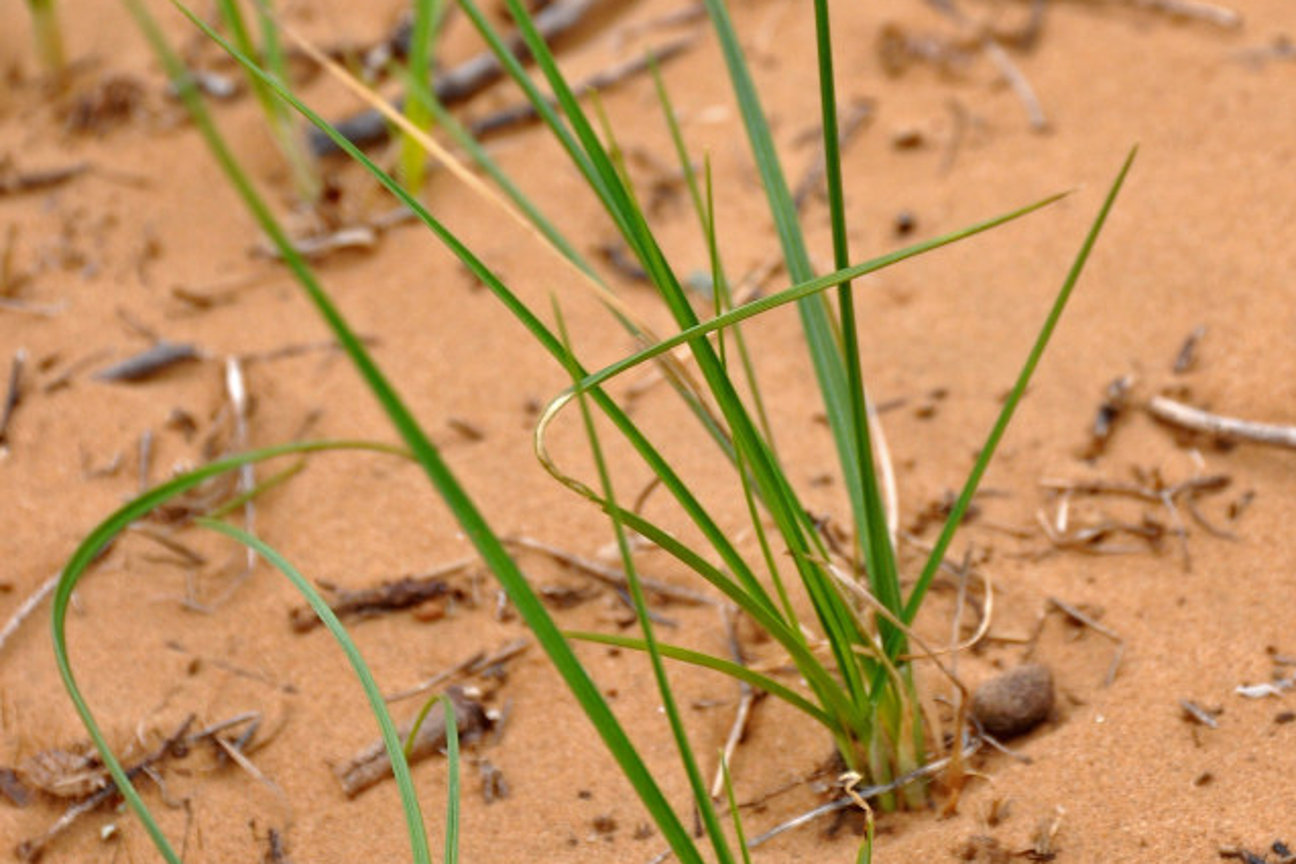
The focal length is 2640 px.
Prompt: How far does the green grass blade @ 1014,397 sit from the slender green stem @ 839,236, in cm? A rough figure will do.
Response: 3

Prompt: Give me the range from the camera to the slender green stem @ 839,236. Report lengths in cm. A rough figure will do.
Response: 30

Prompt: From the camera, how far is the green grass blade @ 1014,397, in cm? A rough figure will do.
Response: 30

